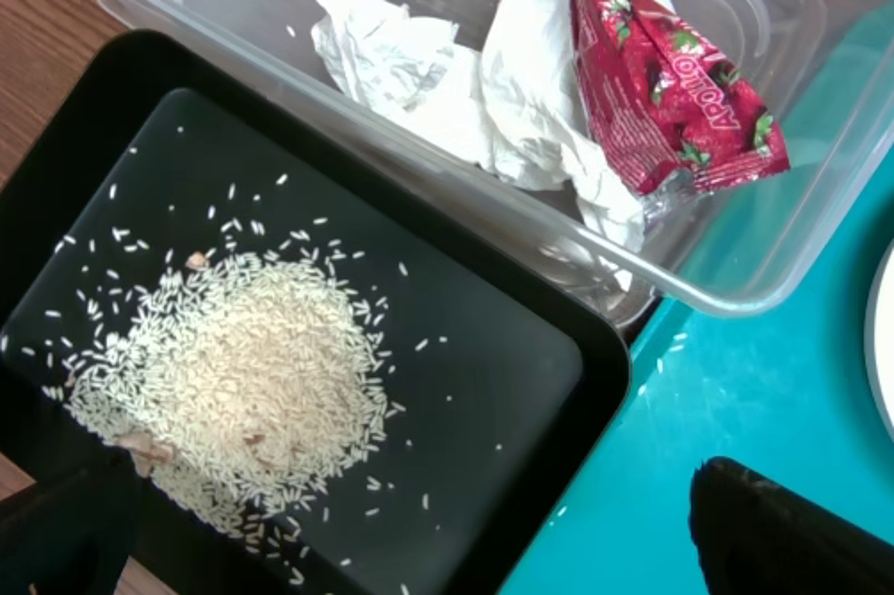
- In gripper coordinates, how is the red wrapper offset from the fingertips, in millimetres? Positive means right and up and forward.
= [95, 32, 143]
- In the direction the gripper is pointing, how far off is the black tray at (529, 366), in millimetres?
= 149
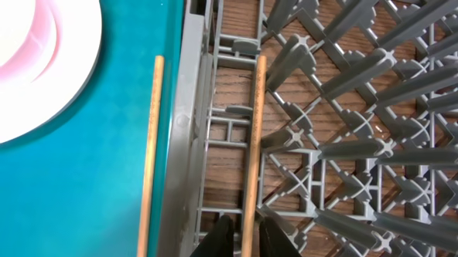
- In the direction the gripper is pointing, how far off is the teal serving tray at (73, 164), in millimetres?
= 97
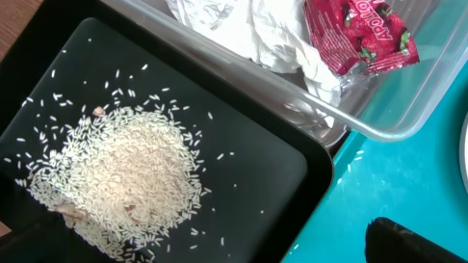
- In the direction the gripper is pointing, how far off is the red snack wrapper, in millimetres?
= 143
